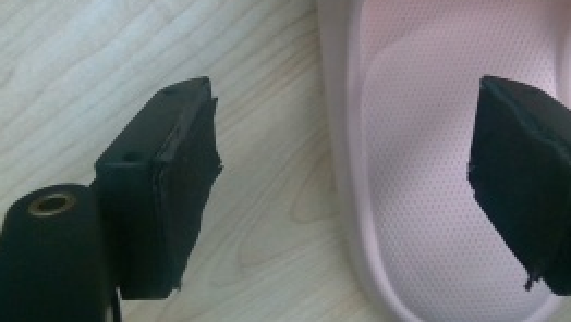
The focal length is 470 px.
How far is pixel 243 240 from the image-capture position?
207mm

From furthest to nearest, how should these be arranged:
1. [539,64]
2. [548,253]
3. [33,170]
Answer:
[33,170], [539,64], [548,253]

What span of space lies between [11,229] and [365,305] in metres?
0.158

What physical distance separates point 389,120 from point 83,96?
0.134m

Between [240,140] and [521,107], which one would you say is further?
[240,140]

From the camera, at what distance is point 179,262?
8.7 cm

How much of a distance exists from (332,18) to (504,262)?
0.399 feet

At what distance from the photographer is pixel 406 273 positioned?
19.9 cm

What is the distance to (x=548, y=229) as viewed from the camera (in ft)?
0.262

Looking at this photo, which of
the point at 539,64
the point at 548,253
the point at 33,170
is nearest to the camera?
the point at 548,253

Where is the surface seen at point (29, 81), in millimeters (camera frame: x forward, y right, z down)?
(216, -114, -36)

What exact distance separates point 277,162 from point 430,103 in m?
0.069

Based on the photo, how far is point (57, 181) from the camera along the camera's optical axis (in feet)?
0.713

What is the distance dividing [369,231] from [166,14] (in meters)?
0.128

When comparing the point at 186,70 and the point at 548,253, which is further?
the point at 186,70

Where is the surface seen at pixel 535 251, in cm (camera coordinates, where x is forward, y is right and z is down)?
(8.4, 4.5, 1.6)

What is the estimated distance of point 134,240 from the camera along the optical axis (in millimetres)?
82

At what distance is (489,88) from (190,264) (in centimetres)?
15.3

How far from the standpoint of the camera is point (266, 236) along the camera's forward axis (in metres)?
0.206

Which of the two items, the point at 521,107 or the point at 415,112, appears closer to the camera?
the point at 521,107

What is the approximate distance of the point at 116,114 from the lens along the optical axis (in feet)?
0.694

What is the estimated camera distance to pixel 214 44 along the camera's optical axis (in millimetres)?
204

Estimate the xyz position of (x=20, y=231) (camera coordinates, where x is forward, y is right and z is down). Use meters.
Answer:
(0.070, -0.037, 0.010)
